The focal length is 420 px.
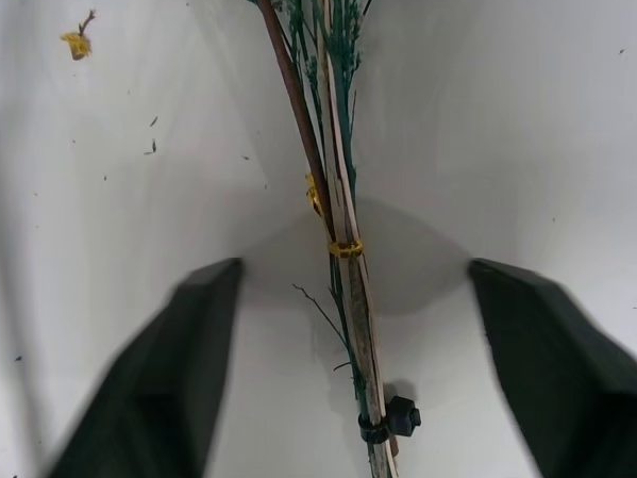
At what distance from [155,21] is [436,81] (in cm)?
7.1

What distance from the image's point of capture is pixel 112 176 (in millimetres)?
108

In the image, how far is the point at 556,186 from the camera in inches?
4.26

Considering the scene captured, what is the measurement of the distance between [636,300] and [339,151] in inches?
3.60

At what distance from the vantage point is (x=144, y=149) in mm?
107

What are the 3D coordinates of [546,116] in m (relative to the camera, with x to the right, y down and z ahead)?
(0.058, -0.031, 0.106)

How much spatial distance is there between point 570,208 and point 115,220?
119 mm

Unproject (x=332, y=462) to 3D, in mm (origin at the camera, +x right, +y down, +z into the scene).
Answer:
(4, 63, 117)

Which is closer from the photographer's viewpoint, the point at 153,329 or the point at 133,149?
the point at 153,329

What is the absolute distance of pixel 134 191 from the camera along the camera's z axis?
10.9 cm

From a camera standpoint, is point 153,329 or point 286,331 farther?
point 286,331

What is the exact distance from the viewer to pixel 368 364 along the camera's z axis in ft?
0.336

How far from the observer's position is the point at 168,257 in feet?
0.362

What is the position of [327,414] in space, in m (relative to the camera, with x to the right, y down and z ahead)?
(0.002, 0.049, 0.115)

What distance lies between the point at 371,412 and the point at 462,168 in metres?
0.066

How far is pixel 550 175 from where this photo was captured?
0.108 meters

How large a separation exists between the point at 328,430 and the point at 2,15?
13.7 cm

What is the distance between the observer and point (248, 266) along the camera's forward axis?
0.110 metres

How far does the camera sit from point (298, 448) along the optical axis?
0.116 metres

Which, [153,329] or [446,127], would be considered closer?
[153,329]

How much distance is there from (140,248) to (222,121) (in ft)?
0.131
